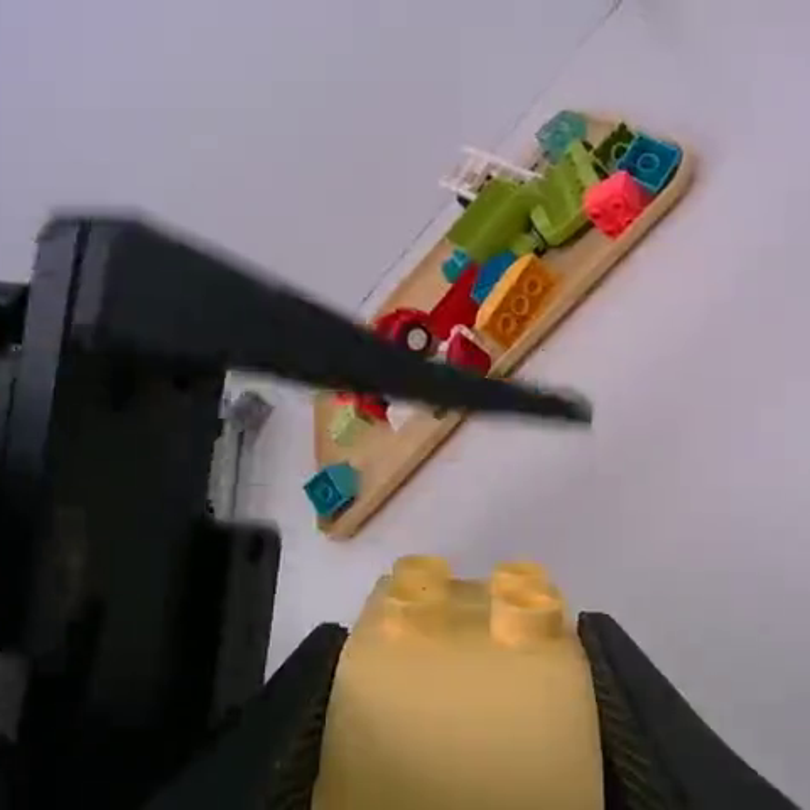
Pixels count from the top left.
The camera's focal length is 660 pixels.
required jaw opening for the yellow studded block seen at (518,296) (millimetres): 35
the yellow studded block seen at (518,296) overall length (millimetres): 61
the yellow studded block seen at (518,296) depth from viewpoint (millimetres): 452
